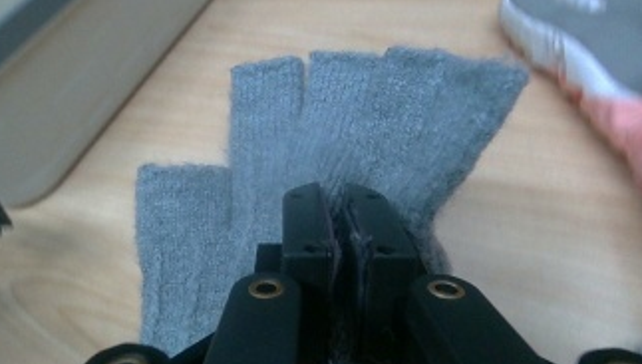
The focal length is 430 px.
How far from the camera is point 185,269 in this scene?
5.07 inches

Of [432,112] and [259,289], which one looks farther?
[432,112]

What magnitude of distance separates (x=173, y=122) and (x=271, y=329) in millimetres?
236

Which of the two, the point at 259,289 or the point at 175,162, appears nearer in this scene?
the point at 259,289

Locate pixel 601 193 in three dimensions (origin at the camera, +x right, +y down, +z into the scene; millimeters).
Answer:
(115, 5, 186)

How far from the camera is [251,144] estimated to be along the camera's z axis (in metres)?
0.150

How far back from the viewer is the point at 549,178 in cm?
19.6

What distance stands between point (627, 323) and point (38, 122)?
0.936 feet

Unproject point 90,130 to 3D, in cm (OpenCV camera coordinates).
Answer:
(-14.7, -3.3, 26.5)

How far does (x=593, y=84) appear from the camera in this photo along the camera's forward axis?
7.53 inches

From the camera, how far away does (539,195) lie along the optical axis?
19.1 cm

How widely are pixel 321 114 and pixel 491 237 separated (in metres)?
0.092

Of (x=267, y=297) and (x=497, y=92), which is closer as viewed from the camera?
(x=267, y=297)

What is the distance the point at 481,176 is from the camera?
7.99 inches

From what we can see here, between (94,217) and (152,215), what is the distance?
0.109 metres

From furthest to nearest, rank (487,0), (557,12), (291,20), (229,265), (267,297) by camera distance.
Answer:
(291,20) → (487,0) → (557,12) → (229,265) → (267,297)

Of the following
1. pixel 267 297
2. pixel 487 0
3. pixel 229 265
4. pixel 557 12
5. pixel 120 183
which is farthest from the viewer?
pixel 487 0

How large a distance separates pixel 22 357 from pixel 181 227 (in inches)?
4.83

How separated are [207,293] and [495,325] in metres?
0.082

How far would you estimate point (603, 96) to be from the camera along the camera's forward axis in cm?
18.7

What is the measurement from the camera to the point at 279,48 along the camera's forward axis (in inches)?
11.65

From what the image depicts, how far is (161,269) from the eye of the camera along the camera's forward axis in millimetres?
132

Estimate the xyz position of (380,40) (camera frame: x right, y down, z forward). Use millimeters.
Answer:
(37, -89, 280)
